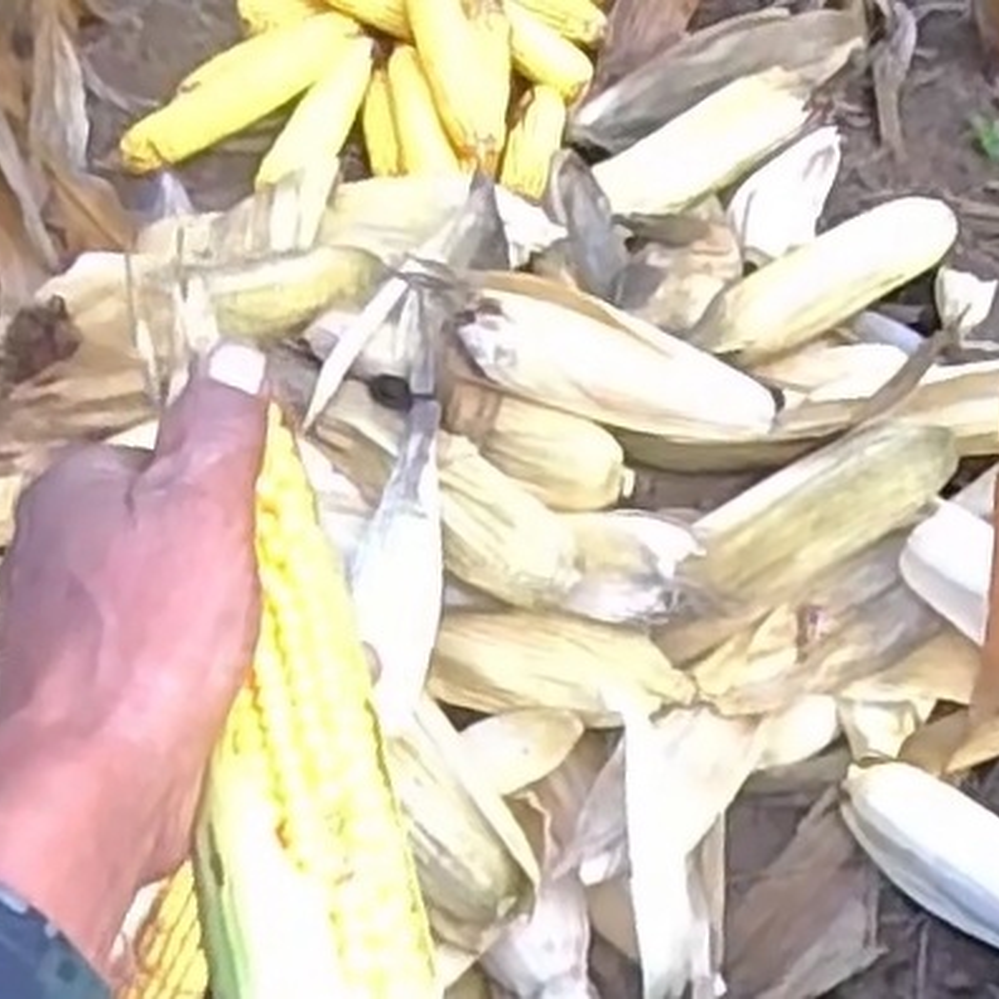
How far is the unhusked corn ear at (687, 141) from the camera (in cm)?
120.6
